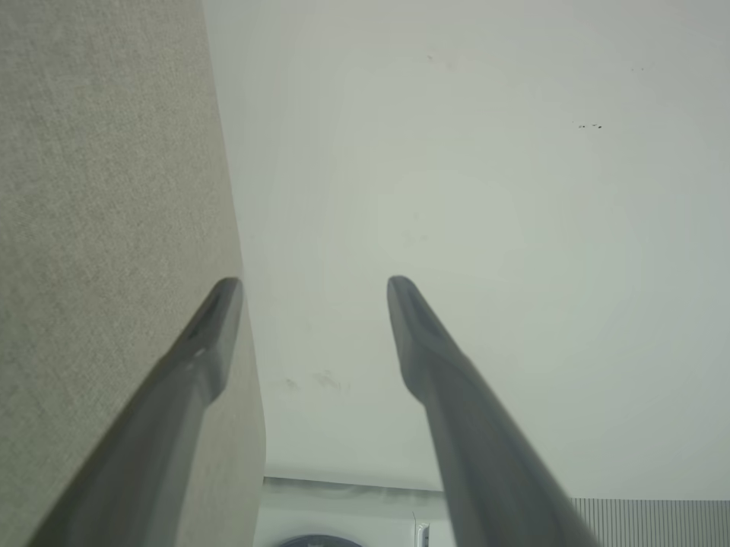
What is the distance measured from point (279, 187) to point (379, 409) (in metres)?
0.660

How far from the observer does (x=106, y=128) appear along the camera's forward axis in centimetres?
17.0

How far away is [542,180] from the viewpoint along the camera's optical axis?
65.0cm

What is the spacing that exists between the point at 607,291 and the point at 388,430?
642mm

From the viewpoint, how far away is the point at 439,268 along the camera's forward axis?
2.448 ft

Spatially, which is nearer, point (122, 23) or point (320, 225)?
point (122, 23)

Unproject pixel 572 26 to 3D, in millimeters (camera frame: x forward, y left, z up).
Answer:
(518, -288, 342)

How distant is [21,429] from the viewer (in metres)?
0.134

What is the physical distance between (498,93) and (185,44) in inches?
18.31

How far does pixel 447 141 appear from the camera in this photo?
602 millimetres

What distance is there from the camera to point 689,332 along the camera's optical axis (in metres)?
0.863

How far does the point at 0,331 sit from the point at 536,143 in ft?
2.226

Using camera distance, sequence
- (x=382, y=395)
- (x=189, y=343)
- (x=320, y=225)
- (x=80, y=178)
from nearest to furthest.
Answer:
1. (x=189, y=343)
2. (x=80, y=178)
3. (x=320, y=225)
4. (x=382, y=395)

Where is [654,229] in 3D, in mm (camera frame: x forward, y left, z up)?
(712, -526, 82)

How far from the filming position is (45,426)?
145 mm

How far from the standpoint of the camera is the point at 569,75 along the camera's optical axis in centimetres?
55.5

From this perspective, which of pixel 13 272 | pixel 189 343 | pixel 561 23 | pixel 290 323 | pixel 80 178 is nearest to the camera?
pixel 189 343

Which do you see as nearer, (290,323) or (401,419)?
(290,323)

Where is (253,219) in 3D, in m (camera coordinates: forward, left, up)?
(0.670, 0.207, 0.100)

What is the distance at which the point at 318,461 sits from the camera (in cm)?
114.4

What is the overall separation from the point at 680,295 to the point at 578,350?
224 mm

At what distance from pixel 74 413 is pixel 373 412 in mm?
919

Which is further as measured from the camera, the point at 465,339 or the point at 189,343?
the point at 465,339
